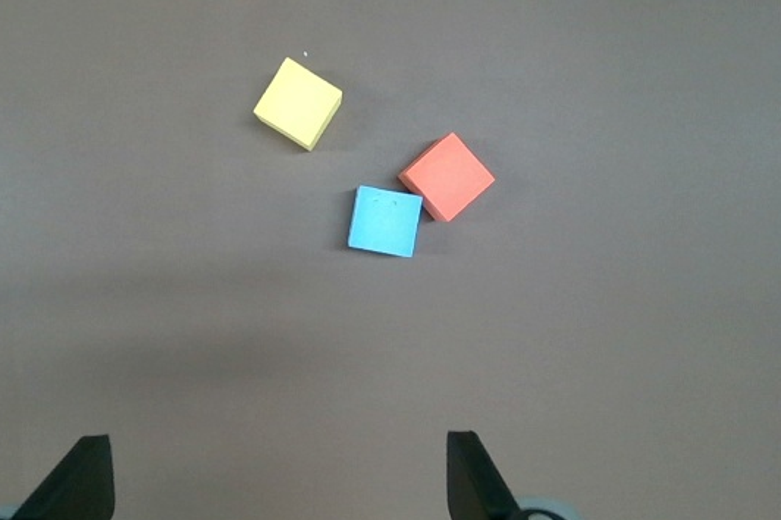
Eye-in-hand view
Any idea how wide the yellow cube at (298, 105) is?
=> 66 mm
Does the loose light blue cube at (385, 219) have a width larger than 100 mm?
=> no
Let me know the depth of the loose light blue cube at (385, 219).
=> 537 mm
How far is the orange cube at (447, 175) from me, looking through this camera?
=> 531 mm
